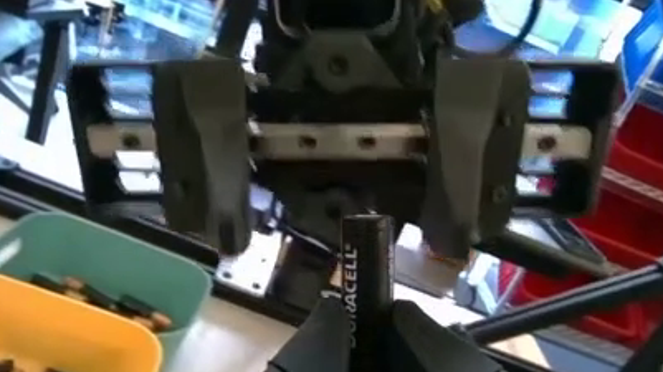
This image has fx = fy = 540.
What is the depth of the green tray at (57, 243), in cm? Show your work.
True span ≈ 15.8 cm
Opposite edges: (15, 225), (194, 321)
Apparent span = √((194 - 15)² + (321 - 225)²) = 203 px
Distance from the camera = focal length · true span / apparent span = 540 · 15.8 / 203 = 42.0 cm
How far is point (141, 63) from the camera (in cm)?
16.6
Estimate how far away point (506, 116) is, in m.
0.163
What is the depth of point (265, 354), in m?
0.478
